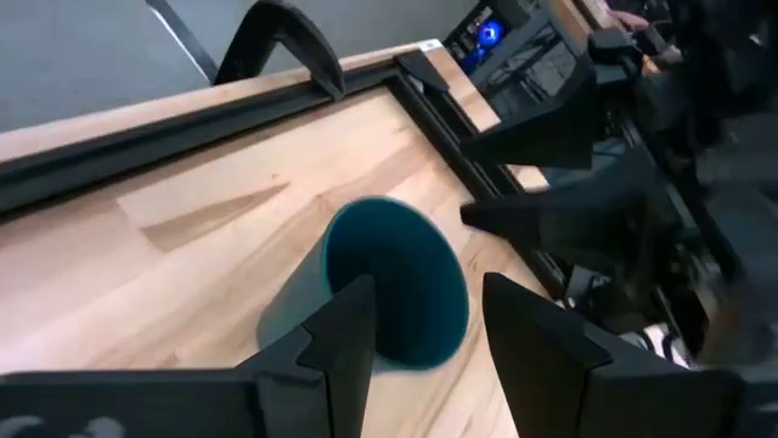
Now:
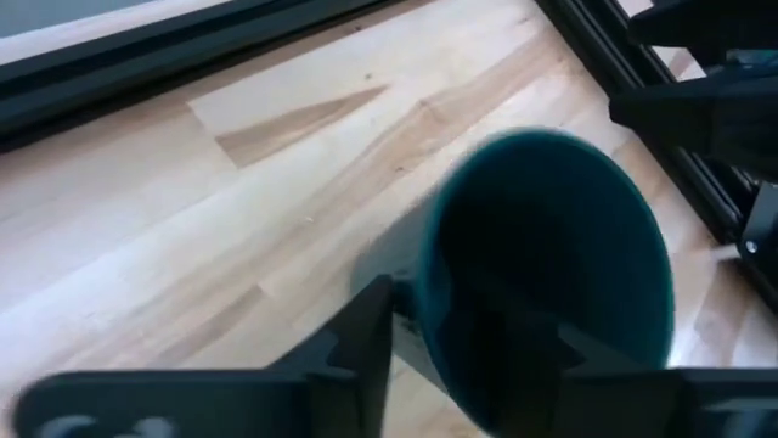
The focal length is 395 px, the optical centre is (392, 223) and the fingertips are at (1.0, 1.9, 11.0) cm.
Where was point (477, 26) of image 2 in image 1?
[363, 134]
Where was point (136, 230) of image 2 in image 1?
[65, 311]
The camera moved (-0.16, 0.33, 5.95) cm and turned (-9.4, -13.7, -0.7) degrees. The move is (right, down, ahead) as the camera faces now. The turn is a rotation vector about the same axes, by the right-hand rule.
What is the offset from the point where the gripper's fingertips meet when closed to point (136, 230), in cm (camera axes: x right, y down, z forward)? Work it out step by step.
Match in image 1: (65, 311)
Lens distortion: small
With the camera's turn undone = (65, 311) rotated by (9.4, 13.7, 0.7) degrees = (204, 234)
Disparity in x = 204 - 136 = 68 px
Pixels from centre = 204 - 392 = -188 px
Depth = (focal length * move right - pixels from centre * move ahead) / disparity = (395 * (-0.16) - (-188) * 5.95) / 68 = (-63.2 - (-1118.6)) / 68 = 1055.4 / 68 = 15.5 cm
Right of the camera = (x - centre x) * depth / focal length = (136 - 392) * 15.5 / 395 = -10.0 cm
Down from the camera = (y - centre y) * depth / focal length = (230 - 223) * 15.5 / 395 = 0.3 cm
Offset = (right, down, depth) - fingertips = (-10.0, 0.3, 15.5) - (1.0, 1.9, 11.0) = (-11.0, -1.6, 4.5) cm
Is that point where the fingertips would close? no
